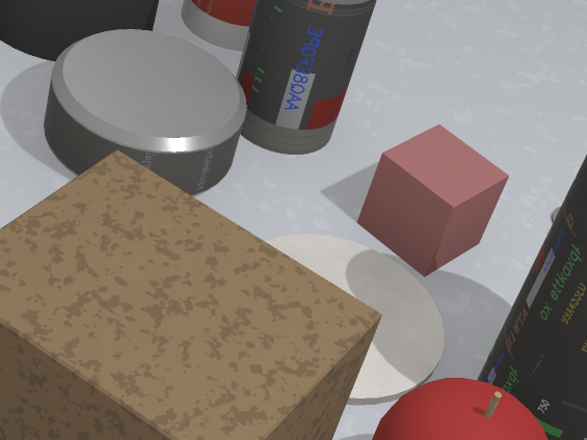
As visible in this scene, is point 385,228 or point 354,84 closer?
point 385,228

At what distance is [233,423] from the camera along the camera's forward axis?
39.1 centimetres

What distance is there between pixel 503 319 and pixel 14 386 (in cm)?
25.4

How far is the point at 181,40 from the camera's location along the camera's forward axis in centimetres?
63.2

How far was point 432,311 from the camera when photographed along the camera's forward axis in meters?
0.584

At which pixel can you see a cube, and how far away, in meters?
(431, 199), 0.587 meters

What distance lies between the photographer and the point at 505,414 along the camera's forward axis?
47.0 centimetres

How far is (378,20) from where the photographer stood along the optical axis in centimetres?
75.6

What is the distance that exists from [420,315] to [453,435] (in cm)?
12.3

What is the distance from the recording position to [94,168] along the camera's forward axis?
45.9 centimetres

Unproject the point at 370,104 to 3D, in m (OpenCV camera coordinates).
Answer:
(0.038, -0.057, 0.694)

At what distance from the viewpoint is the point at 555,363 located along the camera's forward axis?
0.509m

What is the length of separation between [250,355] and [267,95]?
23.6 centimetres

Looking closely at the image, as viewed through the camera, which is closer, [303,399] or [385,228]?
[303,399]

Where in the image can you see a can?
[145,107]

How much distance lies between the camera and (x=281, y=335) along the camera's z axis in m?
0.422

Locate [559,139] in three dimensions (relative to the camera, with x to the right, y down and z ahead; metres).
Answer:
(0.135, -0.041, 0.712)

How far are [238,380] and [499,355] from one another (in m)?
0.164
